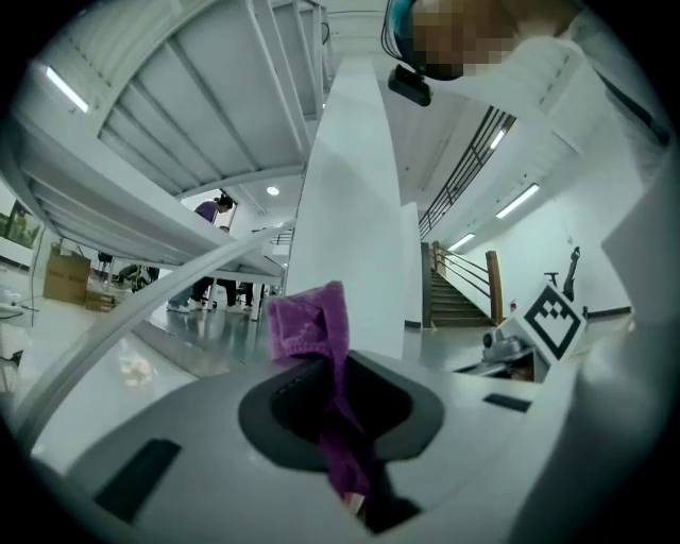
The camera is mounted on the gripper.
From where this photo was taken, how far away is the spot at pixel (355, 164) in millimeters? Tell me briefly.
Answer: In this image, the depth of the spot at pixel (355, 164) is roughly 330 millimetres.
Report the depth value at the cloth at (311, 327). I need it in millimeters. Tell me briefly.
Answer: Measured from the camera, the cloth at (311, 327) is 102 millimetres away.
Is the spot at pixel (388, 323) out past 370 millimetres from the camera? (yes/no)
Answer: No
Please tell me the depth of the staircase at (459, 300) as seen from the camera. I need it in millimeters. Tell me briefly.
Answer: Looking through the camera, the staircase at (459, 300) is about 2634 millimetres away.
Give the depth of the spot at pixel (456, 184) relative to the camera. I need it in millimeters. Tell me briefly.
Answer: The camera sees the spot at pixel (456, 184) at a depth of 2987 millimetres.
